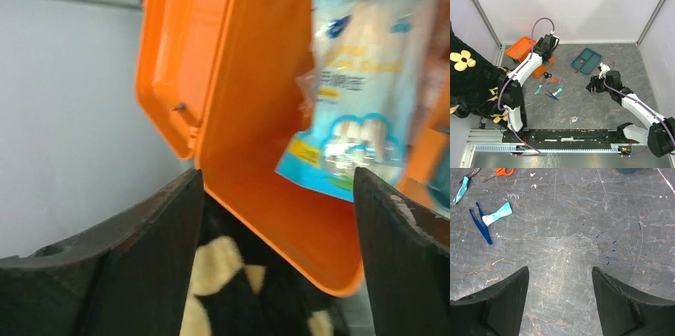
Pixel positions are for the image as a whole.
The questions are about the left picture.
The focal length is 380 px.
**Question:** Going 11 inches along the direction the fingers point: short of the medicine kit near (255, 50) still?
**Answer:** Nope

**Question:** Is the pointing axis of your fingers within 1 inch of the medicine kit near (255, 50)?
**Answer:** Nope

